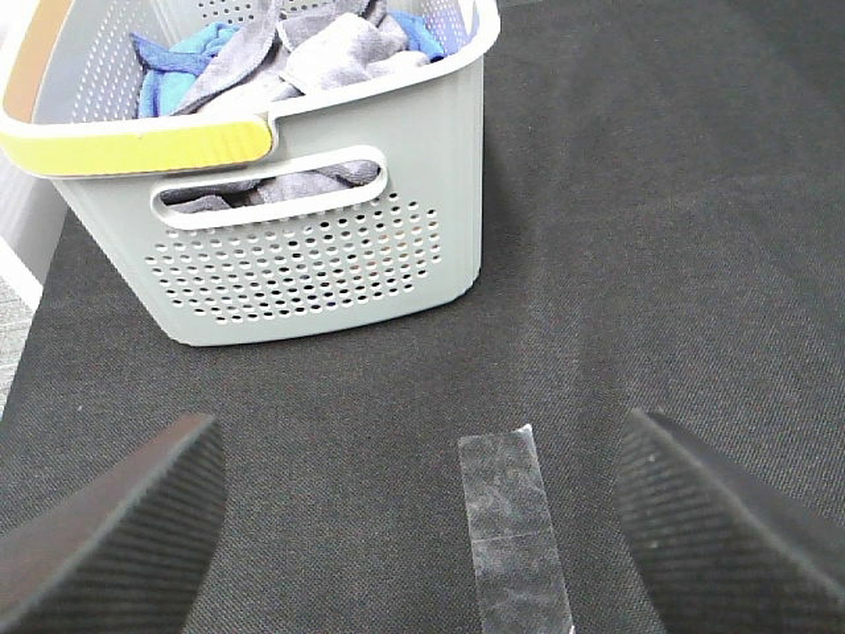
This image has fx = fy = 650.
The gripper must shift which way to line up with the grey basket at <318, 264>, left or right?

left

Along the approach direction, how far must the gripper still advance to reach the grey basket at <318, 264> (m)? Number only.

0.273

